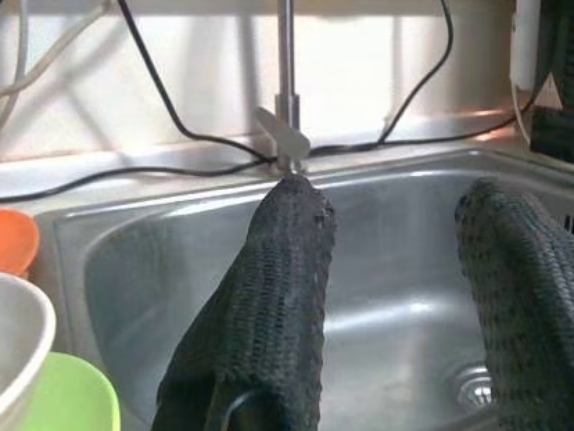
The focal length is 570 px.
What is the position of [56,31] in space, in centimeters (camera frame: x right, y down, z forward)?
(-22.3, -18.0, 55.4)

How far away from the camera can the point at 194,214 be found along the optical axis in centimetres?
55.3

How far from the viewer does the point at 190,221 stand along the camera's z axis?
0.551 metres

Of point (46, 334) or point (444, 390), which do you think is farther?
point (444, 390)

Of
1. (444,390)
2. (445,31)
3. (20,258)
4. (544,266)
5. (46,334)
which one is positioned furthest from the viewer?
(445,31)

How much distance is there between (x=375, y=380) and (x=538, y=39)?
447mm

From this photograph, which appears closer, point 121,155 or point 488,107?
point 121,155

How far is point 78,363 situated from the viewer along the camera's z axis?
0.268m

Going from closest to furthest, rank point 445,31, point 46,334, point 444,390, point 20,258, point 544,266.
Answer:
1. point 544,266
2. point 46,334
3. point 20,258
4. point 444,390
5. point 445,31

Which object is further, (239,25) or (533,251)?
(239,25)

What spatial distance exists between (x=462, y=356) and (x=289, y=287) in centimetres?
60.9

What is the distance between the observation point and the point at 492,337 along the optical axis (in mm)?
79

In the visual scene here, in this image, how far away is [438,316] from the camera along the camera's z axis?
67.3 cm

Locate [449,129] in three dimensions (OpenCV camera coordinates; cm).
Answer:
(23.4, -12.3, 77.4)

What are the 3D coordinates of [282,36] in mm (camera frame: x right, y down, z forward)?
(-5, -190, 581)

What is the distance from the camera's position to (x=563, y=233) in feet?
0.243

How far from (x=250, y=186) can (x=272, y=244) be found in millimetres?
517

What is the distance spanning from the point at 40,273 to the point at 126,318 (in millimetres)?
101

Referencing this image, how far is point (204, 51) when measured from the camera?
2.033 feet

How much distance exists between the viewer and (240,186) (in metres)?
0.590

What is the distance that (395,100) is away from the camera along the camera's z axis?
2.433ft

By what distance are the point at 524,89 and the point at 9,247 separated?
596 millimetres

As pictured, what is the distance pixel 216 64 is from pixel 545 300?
0.604 metres
